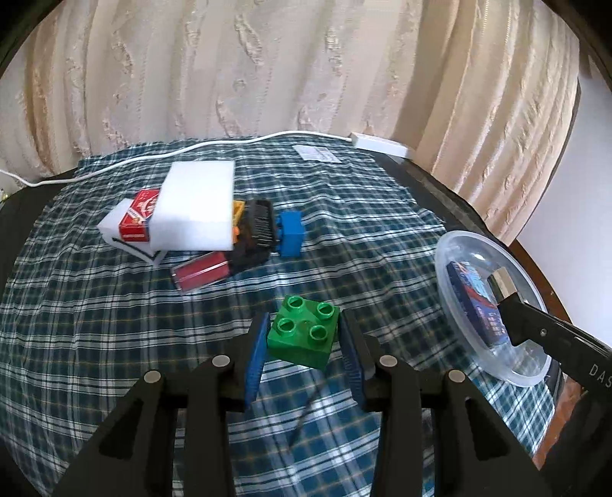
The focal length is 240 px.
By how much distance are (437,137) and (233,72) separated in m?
0.483

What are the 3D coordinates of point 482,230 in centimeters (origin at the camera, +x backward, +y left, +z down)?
(-35.9, -35.5, -5.0)

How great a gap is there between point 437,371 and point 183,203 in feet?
0.795

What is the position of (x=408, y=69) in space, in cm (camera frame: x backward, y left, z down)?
(-39.4, -26.2, -45.7)

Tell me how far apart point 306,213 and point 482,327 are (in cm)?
22.9

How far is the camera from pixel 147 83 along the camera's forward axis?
26.9 cm

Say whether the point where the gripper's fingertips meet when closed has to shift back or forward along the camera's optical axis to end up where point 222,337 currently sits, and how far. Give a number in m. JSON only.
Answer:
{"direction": "forward", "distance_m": 0.030}

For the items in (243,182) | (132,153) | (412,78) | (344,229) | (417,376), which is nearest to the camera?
(417,376)

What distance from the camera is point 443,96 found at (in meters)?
0.389

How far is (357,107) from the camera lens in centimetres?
45.9

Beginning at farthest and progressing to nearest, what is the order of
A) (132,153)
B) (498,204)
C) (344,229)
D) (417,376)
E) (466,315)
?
1. (498,204)
2. (132,153)
3. (344,229)
4. (466,315)
5. (417,376)

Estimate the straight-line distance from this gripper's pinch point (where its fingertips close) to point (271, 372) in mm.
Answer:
55

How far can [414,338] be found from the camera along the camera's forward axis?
0.600 feet

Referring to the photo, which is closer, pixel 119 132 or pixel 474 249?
pixel 474 249

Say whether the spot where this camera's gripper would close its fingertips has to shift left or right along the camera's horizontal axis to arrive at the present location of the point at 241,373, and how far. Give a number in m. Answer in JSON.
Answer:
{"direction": "left", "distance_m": 0.021}

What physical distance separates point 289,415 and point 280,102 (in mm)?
503

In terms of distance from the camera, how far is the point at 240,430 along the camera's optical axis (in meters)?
0.115

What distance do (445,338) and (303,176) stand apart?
0.299 m

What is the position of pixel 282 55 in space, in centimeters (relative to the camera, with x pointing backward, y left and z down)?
(-32.0, 3.5, -37.6)

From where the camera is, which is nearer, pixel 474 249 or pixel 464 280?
pixel 464 280

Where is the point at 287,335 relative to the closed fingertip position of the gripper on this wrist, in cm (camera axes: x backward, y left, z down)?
(2.4, 0.7, 0.3)

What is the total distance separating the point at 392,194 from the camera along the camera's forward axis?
36.7 cm

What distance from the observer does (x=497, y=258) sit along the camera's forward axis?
26.7 centimetres

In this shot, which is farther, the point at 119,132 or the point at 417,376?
the point at 119,132

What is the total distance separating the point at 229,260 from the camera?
19.0 cm

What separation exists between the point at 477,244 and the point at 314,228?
24.3 cm

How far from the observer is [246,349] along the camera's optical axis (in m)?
0.088
